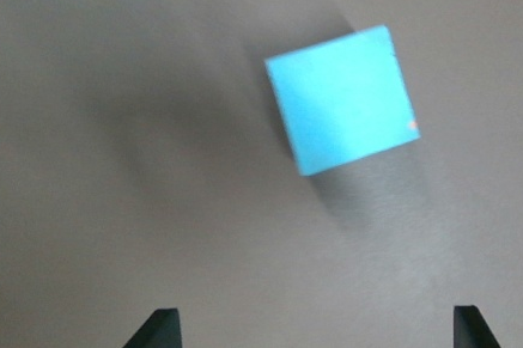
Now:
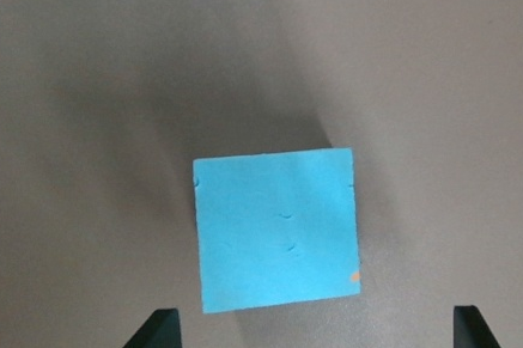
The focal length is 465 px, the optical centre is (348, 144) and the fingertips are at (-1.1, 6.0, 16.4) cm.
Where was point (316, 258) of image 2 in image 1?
[379, 116]
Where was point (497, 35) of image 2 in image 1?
out of view
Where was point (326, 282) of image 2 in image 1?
[391, 133]
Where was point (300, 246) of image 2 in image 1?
[365, 110]
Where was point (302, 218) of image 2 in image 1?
[361, 88]
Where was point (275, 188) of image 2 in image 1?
[334, 69]
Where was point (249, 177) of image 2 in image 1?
[312, 65]
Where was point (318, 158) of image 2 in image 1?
[362, 38]
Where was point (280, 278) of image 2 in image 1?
[356, 136]
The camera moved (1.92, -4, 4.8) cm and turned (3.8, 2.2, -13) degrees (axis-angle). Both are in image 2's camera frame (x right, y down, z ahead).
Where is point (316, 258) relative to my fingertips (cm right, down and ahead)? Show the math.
Match in image 1: (379, 116)
Lens distortion: small
Corrected for the turn = (379, 116) rotated by (-3.8, -2.2, 13) degrees = (363, 152)
Disparity in y = 152 - 258 = -106 px
Pixels from centre = 152 - 144 = 8 px
Depth = (focal length · move down - pixels from centre · move ahead) / disparity = (465 · (-4) - 8 · 4.8) / (-106) = (-1860 - 38.4) / (-106) = -1898.4 / (-106) = 17.9 cm
Right of the camera = (x - centre x) · depth / focal length = (316 - 348) · 17.9 / 465 = -1.2 cm
Down from the camera = (y - centre y) · depth / focal length = (258 - 144) · 17.9 / 465 = 4.4 cm
Offset = (right, down, depth) - fingertips = (-1.2, 4.4, 17.9) - (-1.1, 6.0, 16.4) = (-0.1, -1.6, 1.5) cm
Would closing now pinch that exact spot? no
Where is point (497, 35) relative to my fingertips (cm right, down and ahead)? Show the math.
Match in image 1: out of view, so can't triangulate
Estimated depth ≈ 25.3 cm
Right of the camera = (x - centre x) · depth / focal length = (497 - 348) · 25.3 / 465 = 8.1 cm
Down from the camera = (y - centre y) · depth / focal length = (35 - 144) · 25.3 / 465 = -5.9 cm
Offset = (right, down, depth) - fingertips = (8.1, -5.9, 25.3) - (-1.1, 6.0, 16.4) = (9.2, -11.9, 8.9) cm
Would closing now pinch that exact spot? no
